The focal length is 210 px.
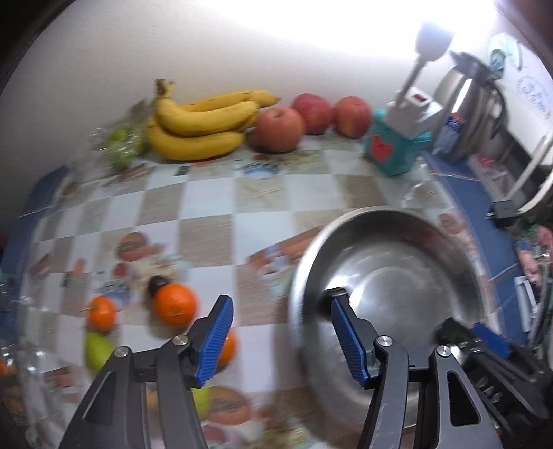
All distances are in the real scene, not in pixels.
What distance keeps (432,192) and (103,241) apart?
0.505 meters

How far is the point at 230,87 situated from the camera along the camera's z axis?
0.304 m

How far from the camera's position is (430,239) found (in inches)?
8.29

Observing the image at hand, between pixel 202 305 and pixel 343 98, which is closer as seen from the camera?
pixel 202 305

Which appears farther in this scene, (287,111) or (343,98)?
(343,98)

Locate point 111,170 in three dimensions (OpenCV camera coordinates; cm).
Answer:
(-31.5, -13.6, 28.6)

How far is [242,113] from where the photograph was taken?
0.849 ft

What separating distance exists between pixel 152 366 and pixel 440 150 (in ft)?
1.795

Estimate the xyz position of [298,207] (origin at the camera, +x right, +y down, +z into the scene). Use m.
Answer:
(0.021, -0.042, 0.247)

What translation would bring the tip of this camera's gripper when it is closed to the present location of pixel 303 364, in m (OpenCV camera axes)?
(0.017, 0.055, 0.007)

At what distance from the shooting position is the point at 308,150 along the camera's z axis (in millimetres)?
305

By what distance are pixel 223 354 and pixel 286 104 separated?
0.407m

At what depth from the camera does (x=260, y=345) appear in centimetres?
17.2

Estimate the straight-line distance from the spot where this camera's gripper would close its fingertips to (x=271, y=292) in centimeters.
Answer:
6.8

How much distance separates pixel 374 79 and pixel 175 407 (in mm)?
508

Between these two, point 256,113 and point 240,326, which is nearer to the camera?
point 240,326

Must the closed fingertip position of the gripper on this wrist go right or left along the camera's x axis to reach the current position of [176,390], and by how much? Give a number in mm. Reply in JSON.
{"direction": "left", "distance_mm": 31}

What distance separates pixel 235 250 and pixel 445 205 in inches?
13.02

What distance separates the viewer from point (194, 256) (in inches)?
8.29

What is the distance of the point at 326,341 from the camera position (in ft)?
0.575

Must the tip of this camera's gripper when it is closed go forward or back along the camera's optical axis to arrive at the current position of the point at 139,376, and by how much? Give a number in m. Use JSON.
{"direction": "back", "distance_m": 0.073}

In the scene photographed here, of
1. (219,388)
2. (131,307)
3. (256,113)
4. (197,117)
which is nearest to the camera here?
(219,388)

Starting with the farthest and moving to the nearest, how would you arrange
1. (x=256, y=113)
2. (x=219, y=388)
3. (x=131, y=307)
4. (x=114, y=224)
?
(x=256, y=113)
(x=114, y=224)
(x=131, y=307)
(x=219, y=388)

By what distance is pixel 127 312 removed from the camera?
17.6cm

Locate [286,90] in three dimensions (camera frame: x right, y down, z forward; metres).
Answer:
(0.011, -0.285, 0.323)

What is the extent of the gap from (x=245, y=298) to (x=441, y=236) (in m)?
0.235

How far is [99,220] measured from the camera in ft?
0.749
